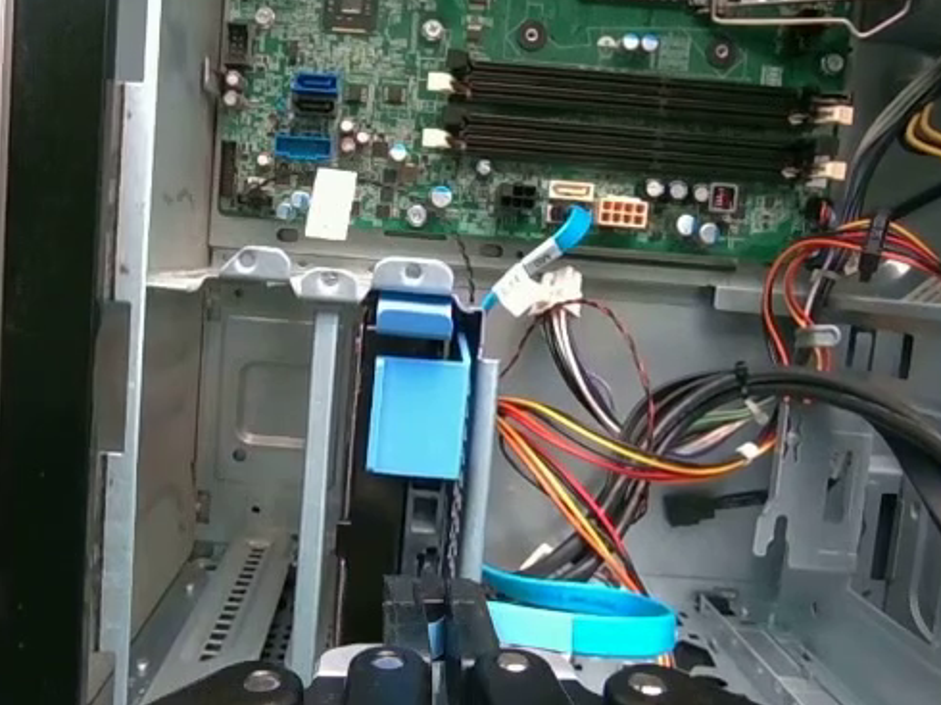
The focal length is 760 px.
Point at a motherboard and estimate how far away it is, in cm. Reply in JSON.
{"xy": [507, 35], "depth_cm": 29.6}
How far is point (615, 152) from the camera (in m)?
0.29
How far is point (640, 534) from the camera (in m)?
0.33
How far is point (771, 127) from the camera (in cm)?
29.3
